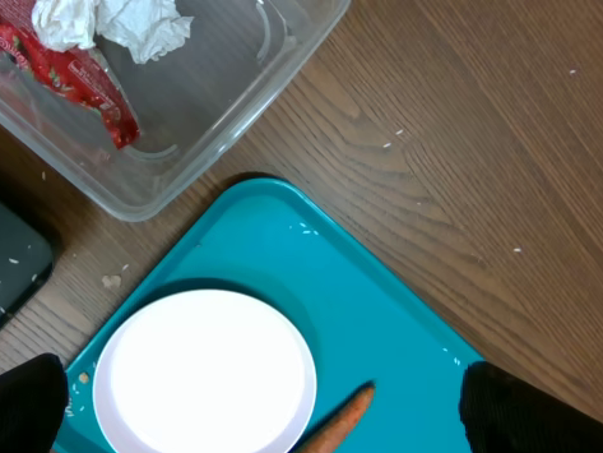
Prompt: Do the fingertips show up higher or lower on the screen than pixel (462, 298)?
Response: Lower

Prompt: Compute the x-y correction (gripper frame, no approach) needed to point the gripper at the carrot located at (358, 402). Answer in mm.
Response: Right by 86 millimeters, down by 237 millimeters

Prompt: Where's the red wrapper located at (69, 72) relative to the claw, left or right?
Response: Left

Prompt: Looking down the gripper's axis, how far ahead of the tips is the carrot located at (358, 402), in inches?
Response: 8.0 inches

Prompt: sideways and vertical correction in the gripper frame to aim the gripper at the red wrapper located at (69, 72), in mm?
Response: Left by 129 millimeters, up by 47 millimeters

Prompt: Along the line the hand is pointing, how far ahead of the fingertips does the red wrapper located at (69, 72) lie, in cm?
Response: 21.9 centimeters

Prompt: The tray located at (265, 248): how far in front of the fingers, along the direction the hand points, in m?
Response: 0.237 meters

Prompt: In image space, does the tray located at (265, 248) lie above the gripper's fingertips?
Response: Yes

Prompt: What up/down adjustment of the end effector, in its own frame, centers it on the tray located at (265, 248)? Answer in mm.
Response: Down by 94 millimeters

